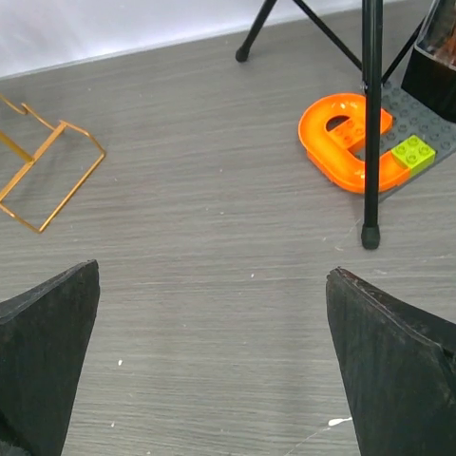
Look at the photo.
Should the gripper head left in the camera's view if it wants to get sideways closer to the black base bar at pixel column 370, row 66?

no

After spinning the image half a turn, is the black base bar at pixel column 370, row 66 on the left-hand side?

yes

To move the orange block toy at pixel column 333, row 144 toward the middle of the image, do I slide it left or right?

left

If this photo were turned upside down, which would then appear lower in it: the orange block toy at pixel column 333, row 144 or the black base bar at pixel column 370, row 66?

the black base bar

